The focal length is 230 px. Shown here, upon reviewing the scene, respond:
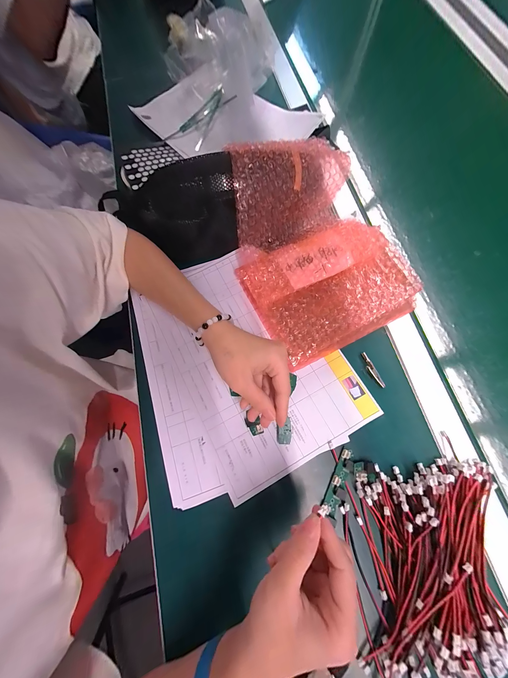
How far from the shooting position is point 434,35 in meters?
0.98

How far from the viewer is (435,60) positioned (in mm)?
1016

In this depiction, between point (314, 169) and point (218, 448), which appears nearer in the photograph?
point (218, 448)

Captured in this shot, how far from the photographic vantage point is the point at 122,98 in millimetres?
438

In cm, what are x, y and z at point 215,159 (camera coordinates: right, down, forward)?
(-4.8, -22.8, 29.7)

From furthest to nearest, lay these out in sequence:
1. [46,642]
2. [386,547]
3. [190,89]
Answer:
[190,89] > [386,547] > [46,642]

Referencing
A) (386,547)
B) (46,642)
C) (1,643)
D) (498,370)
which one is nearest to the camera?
(1,643)

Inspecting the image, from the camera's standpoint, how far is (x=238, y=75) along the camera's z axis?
1.396 feet

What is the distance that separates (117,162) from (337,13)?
1.10m

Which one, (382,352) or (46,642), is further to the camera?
(382,352)

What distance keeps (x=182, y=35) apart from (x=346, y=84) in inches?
39.00

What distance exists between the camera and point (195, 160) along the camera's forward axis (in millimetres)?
297

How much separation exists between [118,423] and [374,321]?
0.40 m

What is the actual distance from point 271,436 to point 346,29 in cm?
143.8

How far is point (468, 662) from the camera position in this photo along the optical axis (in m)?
0.20

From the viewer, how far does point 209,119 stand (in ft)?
1.50

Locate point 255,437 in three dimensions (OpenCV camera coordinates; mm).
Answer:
(2, 120, 284)

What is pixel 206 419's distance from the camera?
0.952ft

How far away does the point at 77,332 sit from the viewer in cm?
25.2

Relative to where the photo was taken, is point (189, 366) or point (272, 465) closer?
point (272, 465)

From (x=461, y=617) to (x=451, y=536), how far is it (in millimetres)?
62

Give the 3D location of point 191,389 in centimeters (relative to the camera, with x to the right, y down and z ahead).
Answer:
(-8.1, 6.5, 30.3)

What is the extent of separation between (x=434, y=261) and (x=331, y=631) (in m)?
0.45
